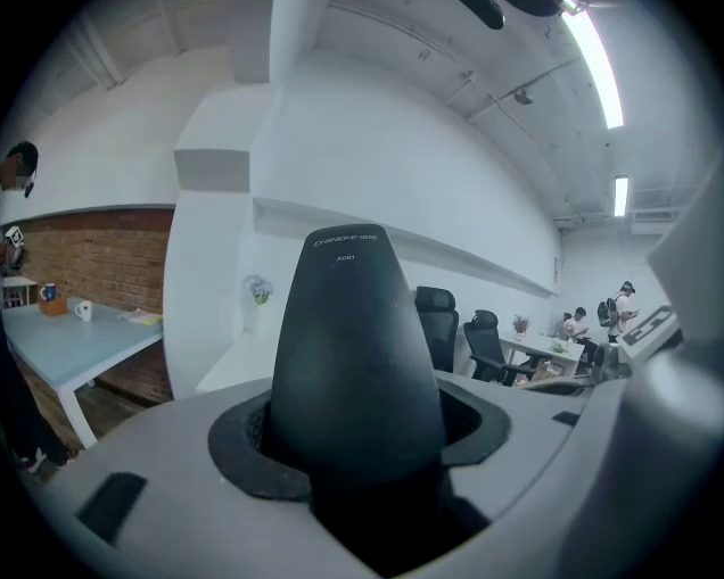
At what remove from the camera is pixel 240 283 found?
2.479 feet

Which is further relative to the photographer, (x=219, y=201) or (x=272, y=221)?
(x=272, y=221)

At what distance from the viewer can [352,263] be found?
0.301 ft

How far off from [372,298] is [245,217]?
2.959 feet

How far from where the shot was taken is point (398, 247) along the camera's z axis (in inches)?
47.35

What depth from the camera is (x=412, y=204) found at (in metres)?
1.03

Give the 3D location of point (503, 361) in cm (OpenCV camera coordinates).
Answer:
(128.8, 65.9, 123.6)

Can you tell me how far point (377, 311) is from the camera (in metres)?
0.07

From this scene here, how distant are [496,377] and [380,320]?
5.431ft

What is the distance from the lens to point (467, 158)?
1.26m

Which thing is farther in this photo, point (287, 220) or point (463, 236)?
point (463, 236)

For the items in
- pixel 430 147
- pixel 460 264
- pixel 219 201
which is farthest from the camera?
pixel 460 264

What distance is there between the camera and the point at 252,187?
2.218ft

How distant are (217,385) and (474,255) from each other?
176.1cm

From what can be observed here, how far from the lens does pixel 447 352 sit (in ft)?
3.83

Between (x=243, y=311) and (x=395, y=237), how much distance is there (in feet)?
3.50

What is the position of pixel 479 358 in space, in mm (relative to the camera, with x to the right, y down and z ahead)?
(806, 479, 996)

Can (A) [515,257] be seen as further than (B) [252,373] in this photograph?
Yes

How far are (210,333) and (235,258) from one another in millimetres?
384

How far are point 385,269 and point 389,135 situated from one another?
1.39 m

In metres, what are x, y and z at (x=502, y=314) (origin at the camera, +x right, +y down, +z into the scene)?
(1.780, 0.322, 1.809)

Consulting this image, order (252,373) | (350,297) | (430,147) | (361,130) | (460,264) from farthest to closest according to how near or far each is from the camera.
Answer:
1. (460,264)
2. (430,147)
3. (361,130)
4. (252,373)
5. (350,297)

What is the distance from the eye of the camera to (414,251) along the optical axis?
1255 mm
